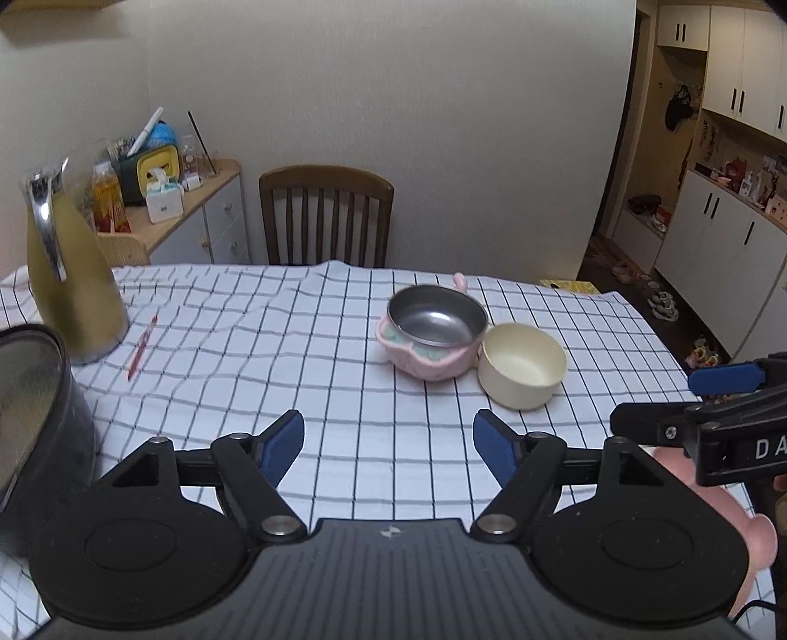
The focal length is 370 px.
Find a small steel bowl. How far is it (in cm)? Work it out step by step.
Position in the image: (436, 316)
Edges: (387, 306), (486, 326)
Apparent span = √((486 − 387)² + (326 − 306)²) = 101 px
Real span ≈ 12.5 cm
Depth = focal length × real span / apparent span = 370 × 12.5 / 101 = 45.8 cm
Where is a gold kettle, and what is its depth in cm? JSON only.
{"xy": [72, 281], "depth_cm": 35.7}
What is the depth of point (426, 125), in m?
1.029
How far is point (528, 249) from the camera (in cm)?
130.0
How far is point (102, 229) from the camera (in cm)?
60.8
